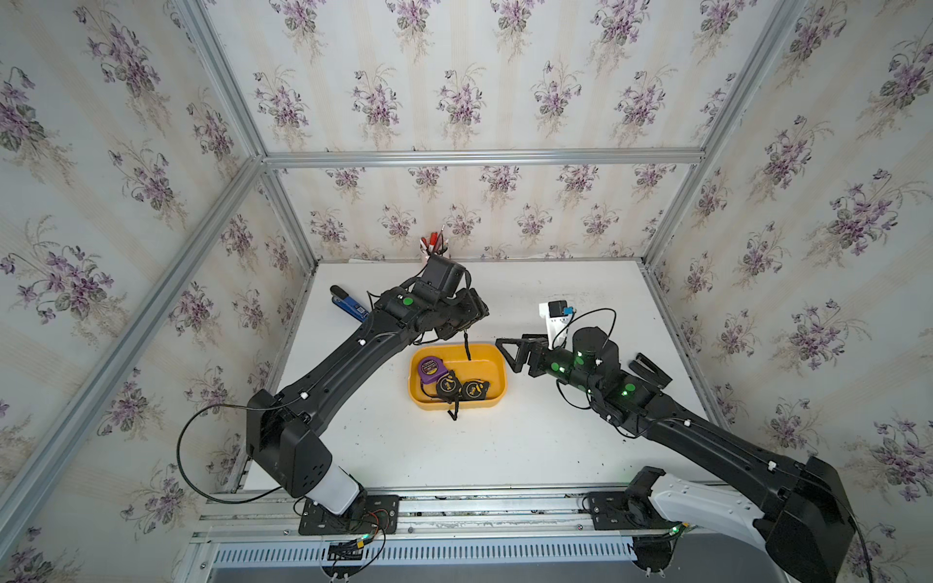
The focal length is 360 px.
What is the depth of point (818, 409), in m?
0.695
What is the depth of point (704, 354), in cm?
101.5
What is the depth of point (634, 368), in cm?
96.1
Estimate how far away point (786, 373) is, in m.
0.759
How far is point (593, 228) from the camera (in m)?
1.191
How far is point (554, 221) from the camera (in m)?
1.166
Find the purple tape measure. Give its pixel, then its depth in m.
(429, 368), 0.934 m
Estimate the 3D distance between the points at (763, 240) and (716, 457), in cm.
60.3
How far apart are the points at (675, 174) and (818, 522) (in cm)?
89.6
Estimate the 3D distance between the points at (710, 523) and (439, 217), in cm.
96.5
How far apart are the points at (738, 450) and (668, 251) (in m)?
0.870
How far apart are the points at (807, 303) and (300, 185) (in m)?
1.270
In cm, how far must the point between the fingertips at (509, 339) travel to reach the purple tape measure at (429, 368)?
28.2
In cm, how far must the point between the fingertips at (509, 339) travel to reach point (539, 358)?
10.8
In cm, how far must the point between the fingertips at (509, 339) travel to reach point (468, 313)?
12.1
